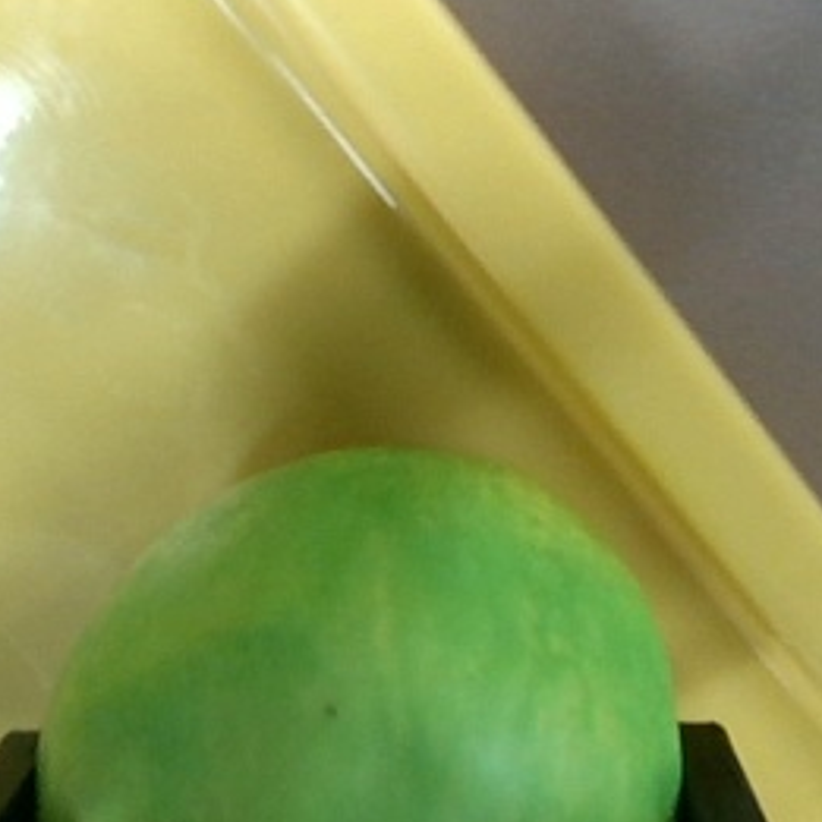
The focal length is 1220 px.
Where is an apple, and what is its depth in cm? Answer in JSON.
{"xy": [363, 760], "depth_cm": 12.0}
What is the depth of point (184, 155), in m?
0.16
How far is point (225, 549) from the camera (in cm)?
13.9
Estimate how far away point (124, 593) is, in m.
0.14
